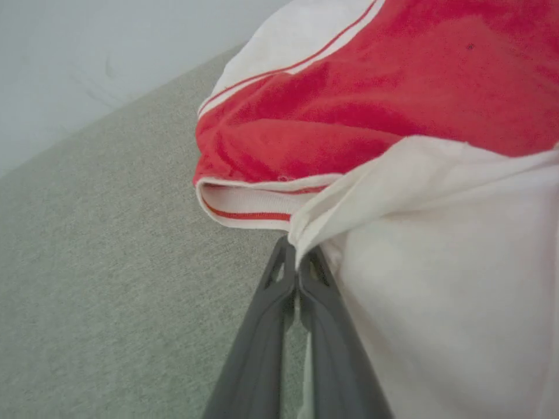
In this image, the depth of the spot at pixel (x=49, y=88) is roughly 29.8 centimeters.
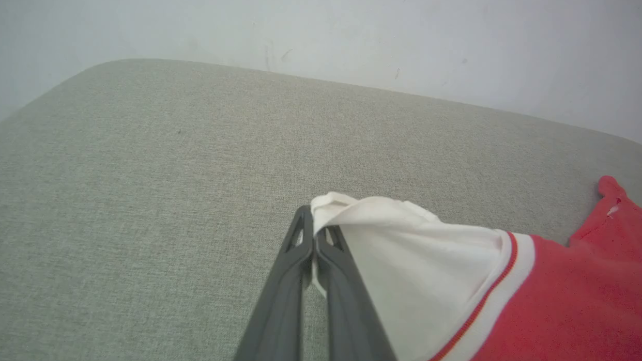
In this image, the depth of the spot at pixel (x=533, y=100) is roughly 55.0 centimeters.
